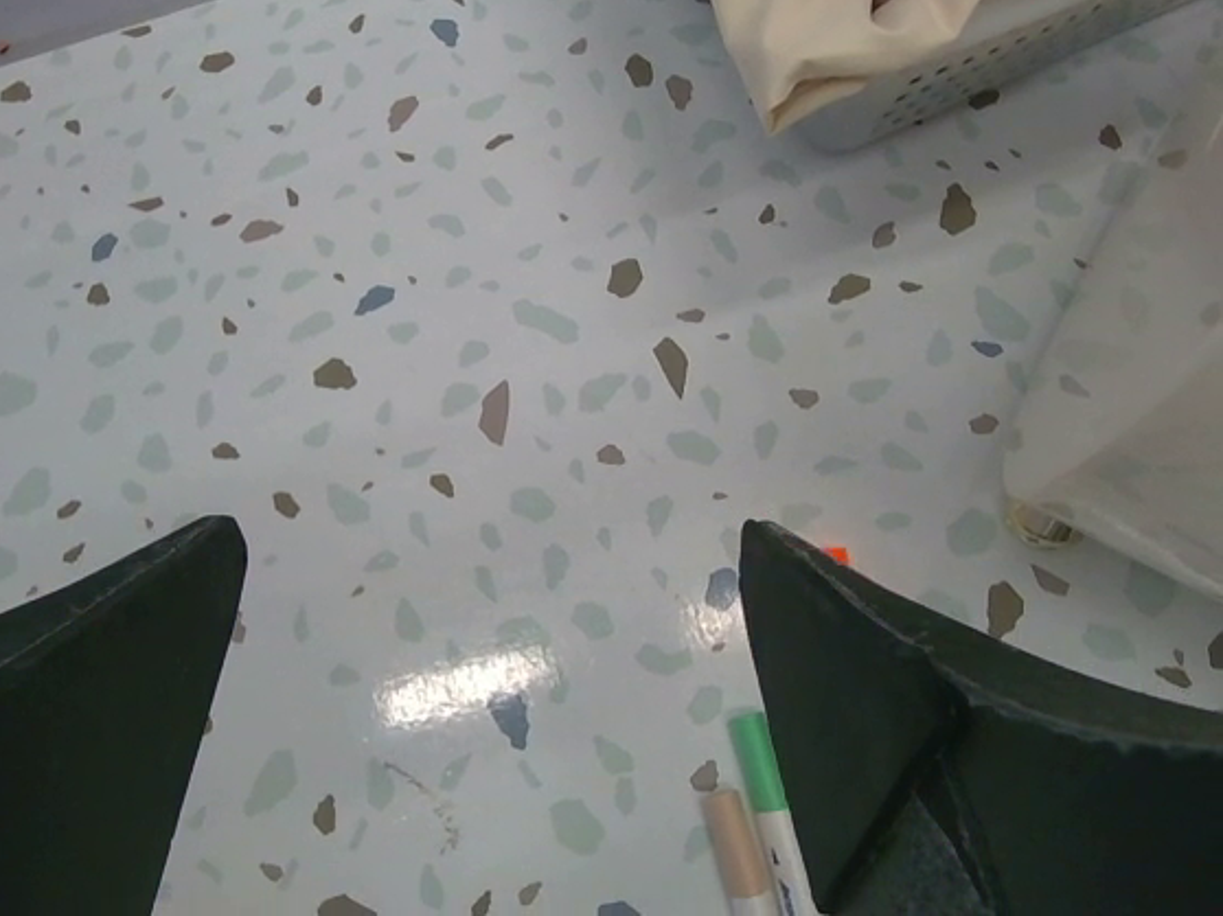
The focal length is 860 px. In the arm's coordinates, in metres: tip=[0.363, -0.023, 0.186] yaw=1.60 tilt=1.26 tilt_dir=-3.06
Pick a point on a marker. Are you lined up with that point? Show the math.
Marker: at (744, 871)
Going straight down, the gripper lands at: (591, 658)
Gap right in the image ~ 0.047 m
Gap up in the image ~ -0.067 m
Image right, in the arm's axes = (cos(yaw), sin(yaw)) = (cos(1.60), sin(1.60)) = (-0.029, 1.000)
Image up, in the arm's axes = (-sin(yaw), cos(yaw)) = (-1.000, -0.029)
Move = gap right * image right + gap up * image up = 0.047 * (-0.029, 1.000) + (-0.067) * (-1.000, -0.029) = (0.066, 0.049) m
New position = tip + move = (0.363, -0.023) + (0.066, 0.049) = (0.429, 0.026) m
Distance to move = sqrt(0.066**2 + 0.049**2) = 0.082 m
Lined up (within 0.02 m)? 0.082 >= 0.02, so no
